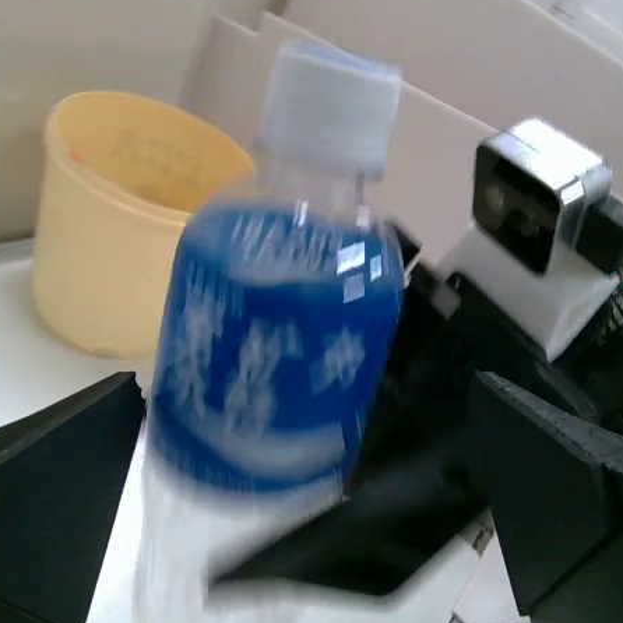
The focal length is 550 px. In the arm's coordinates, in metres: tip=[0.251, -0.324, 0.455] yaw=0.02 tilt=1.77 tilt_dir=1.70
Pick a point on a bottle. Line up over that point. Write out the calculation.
Bottle: at (287, 288)
Where the gripper would land: (302, 383)
Gap right in the picture ≈ -0.019 m
Gap up in the picture ≈ -0.008 m, after correcting for the viewing angle (in raw pixels, the point is above the landing spot)
Picture right, in the arm's axes = (cos(yaw), sin(yaw)) = (cos(0.02), sin(0.02)) = (1.000, 0.020)
Picture up, in the arm's axes = (-sin(yaw), cos(yaw)) = (-0.020, 1.000)
Move = gap right × picture right + gap up × picture up = -0.019 × (1.000, 0.020) + (-0.008) × (-0.020, 1.000) = (-0.019, -0.008) m
New position = tip + move = (0.251, -0.324) + (-0.019, -0.008) = (0.232, -0.332) m
Length of the move = √((-0.019)² + (-0.008)²) = 0.021 m
Lined up already (within 0.02 m)? 0.021 ≥ 0.02, so no
